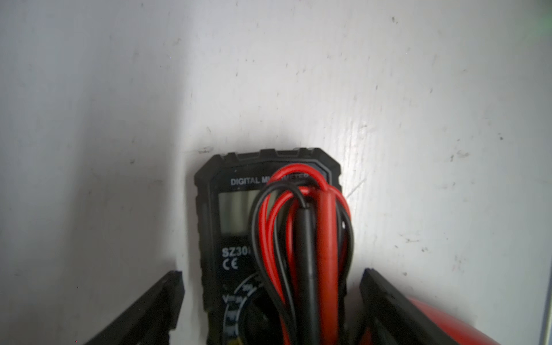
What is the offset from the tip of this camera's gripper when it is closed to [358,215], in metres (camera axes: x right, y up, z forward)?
(0.051, 0.024, 0.020)

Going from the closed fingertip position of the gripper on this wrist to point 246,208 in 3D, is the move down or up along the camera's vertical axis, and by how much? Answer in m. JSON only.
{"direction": "up", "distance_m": 0.034}

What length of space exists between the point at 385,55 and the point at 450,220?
0.10 meters

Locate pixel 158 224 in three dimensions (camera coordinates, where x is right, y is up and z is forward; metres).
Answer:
(-0.064, -0.029, 0.109)

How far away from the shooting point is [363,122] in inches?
4.50

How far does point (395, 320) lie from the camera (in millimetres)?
72

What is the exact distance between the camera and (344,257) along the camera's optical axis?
3.11 inches

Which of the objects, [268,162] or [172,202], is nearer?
[268,162]

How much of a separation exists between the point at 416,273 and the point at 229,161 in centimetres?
13.0

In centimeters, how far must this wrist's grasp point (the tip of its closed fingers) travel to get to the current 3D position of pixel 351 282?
5.4

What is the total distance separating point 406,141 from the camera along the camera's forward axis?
11.6 cm

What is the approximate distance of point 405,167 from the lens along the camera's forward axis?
0.12 m

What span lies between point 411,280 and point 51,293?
0.21 meters

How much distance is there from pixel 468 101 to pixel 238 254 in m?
0.16

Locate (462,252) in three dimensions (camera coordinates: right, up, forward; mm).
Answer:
(118, -49, 120)

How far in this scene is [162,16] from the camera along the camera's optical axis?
10.6cm

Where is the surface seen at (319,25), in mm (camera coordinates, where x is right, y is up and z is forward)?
(27, 77, 111)

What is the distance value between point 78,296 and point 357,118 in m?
0.18

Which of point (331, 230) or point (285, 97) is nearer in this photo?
point (331, 230)

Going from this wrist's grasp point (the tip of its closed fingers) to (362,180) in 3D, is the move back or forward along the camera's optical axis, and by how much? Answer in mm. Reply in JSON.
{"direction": "forward", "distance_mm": 20}

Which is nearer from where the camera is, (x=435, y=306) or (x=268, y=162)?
(x=268, y=162)

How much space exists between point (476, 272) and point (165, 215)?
0.630 ft

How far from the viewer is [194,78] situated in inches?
4.24

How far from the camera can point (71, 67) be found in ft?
0.34

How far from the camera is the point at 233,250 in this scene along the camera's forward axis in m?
0.08
